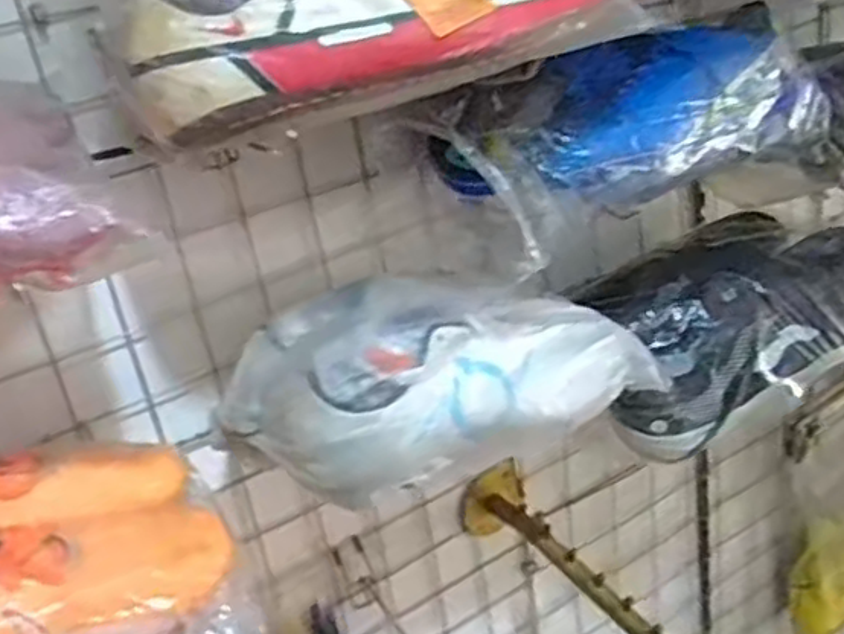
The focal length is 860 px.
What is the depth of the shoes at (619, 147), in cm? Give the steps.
Endpoints: (462, 199), (784, 42)
Actual span ≈ 24.2 cm
Apparent span = √((784 − 462)² + (199 − 42)²) = 358 px
Depth = focal length × actual span ÷ apparent span = 860 × 24.2 ÷ 358 = 58.1 cm
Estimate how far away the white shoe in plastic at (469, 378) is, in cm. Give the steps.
Endpoints: (236, 441), (594, 310)
Actual span ≈ 25.0 cm
Apparent span = √((594 − 236)² + (441 − 310)²) = 381 px
Depth = focal length × actual span ÷ apparent span = 860 × 25.0 ÷ 381 = 56.4 cm
